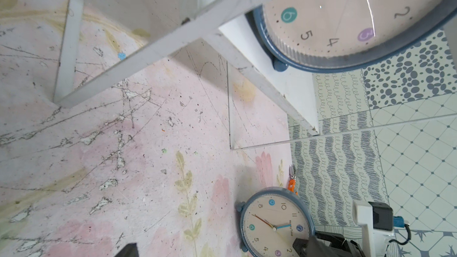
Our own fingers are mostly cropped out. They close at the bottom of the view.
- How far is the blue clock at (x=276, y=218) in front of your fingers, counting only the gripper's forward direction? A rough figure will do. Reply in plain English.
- 20 cm.
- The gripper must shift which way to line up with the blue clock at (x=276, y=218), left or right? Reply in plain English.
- Right, I think.
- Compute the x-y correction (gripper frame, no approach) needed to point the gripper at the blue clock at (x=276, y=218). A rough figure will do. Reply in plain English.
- Shift 9 cm right and 19 cm down.
